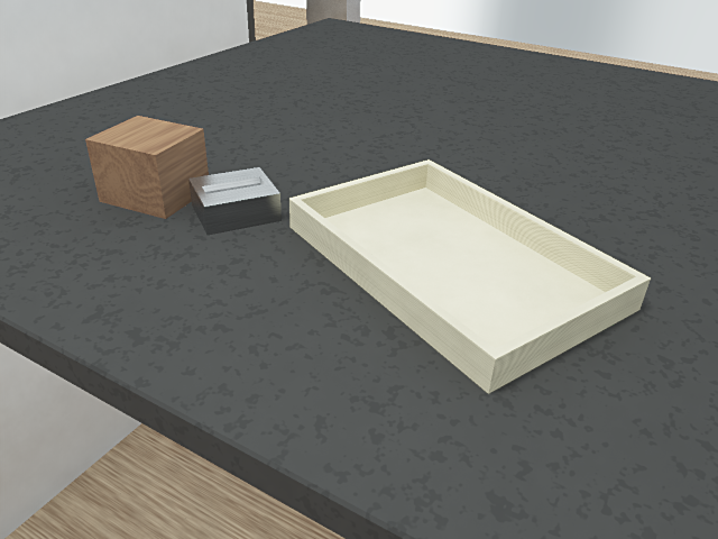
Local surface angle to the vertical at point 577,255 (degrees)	0
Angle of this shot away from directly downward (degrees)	56
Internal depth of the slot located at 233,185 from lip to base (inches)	0.2
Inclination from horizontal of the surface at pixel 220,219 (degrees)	90
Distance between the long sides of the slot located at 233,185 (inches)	0.6
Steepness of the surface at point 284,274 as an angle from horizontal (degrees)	0
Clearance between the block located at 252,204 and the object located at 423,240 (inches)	0.5
